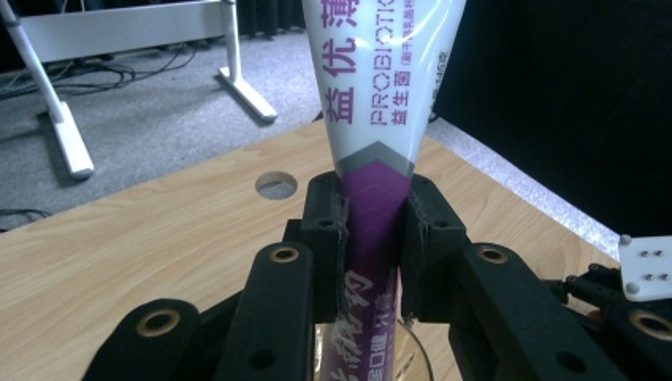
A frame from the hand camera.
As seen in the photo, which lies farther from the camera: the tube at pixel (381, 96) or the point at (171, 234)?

the point at (171, 234)

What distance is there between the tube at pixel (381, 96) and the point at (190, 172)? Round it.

38 cm

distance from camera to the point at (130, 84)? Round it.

160 cm

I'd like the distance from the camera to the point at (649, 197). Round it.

94 cm

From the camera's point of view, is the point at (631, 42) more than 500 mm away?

yes

